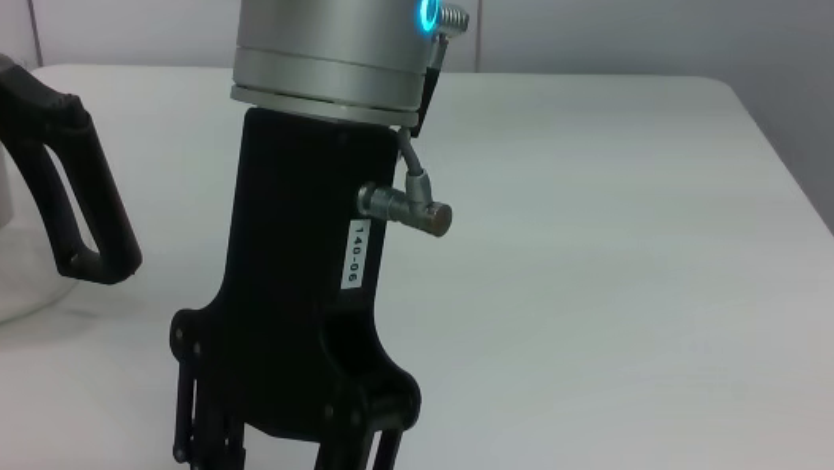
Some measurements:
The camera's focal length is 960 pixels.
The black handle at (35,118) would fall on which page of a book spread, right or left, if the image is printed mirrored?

right

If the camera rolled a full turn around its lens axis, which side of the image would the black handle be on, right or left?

left

